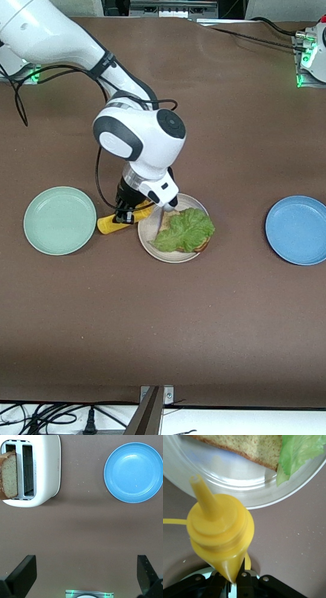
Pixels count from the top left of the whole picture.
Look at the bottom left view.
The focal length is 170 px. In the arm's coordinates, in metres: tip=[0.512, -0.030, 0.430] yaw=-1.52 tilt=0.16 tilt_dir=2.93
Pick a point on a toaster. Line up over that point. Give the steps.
Toaster: at (41, 461)
Going straight down, the gripper lands at: (100, 481)
Error right in the image ≈ -0.139 m
Error up in the image ≈ 0.080 m
Image right, in the arm's axes = (cos(yaw), sin(yaw)) = (cos(-1.52), sin(-1.52)) = (0.051, -0.999)
Image up, in the arm's axes = (-sin(yaw), cos(yaw)) = (0.999, 0.051)
Move = error right × image right + error up × image up = -0.139 × (0.051, -0.999) + 0.080 × (0.999, 0.051) = (0.073, 0.143) m
Target = tip + move = (0.512, -0.030) + (0.073, 0.143) = (0.585, 0.113) m
Distance to move = √(0.073² + 0.143²) = 0.161 m
Already lined up (within 0.02 m)? 0.161 ≥ 0.02, so no
